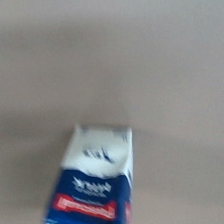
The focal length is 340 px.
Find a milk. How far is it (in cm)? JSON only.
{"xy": [88, 222], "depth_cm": 28.7}
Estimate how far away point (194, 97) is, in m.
0.426
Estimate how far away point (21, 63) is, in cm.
42.7
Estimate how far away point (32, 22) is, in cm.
40.7
